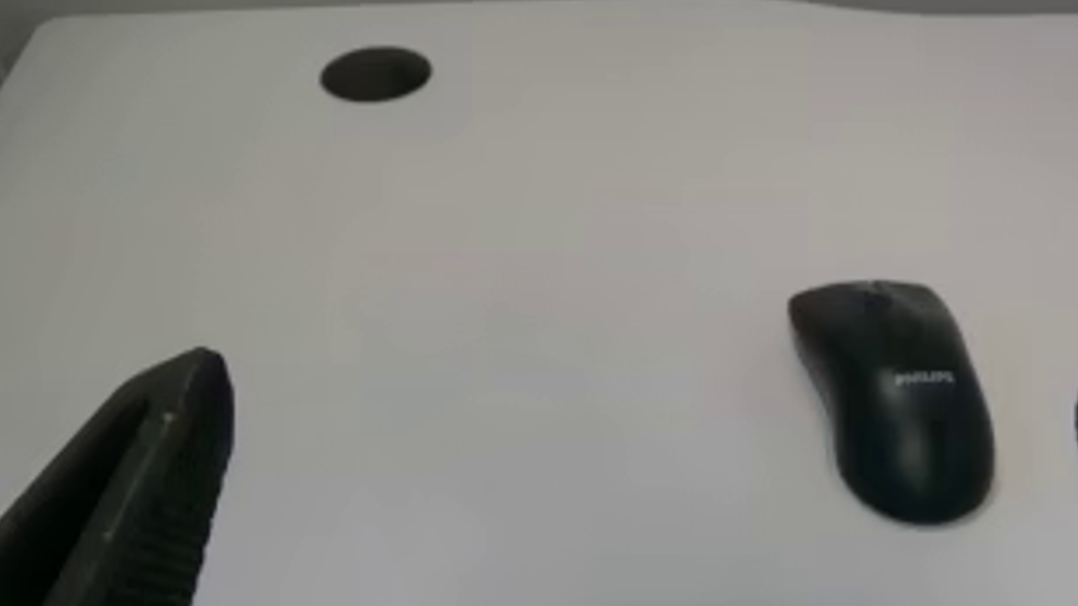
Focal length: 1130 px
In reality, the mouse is 51 millimetres wide.
